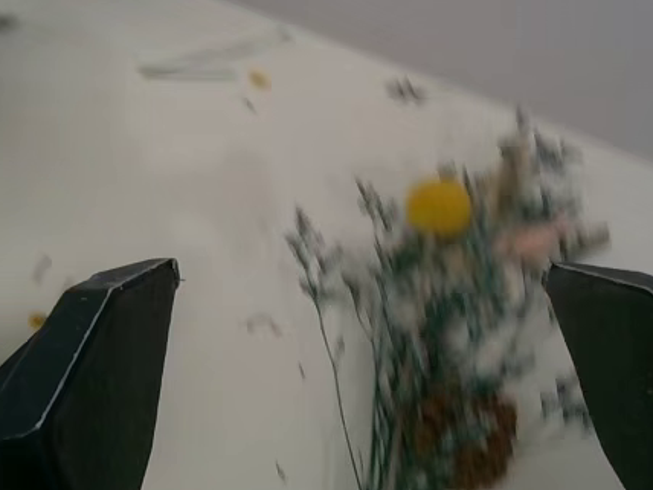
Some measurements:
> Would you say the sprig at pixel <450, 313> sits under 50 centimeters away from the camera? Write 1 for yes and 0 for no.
1
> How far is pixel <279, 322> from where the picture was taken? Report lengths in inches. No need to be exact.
9 inches.
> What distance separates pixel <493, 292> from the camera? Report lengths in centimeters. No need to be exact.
25 centimeters.
